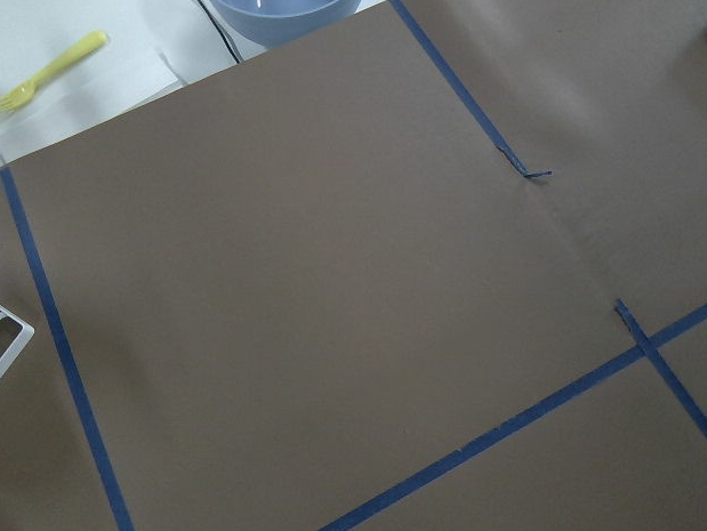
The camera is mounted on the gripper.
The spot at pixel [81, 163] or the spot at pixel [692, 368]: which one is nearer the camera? The spot at pixel [692, 368]
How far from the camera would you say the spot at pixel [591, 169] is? 0.459 m
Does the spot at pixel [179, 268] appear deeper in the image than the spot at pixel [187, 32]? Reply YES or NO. NO
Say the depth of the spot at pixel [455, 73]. 0.498 m
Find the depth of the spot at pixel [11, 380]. 0.408 m
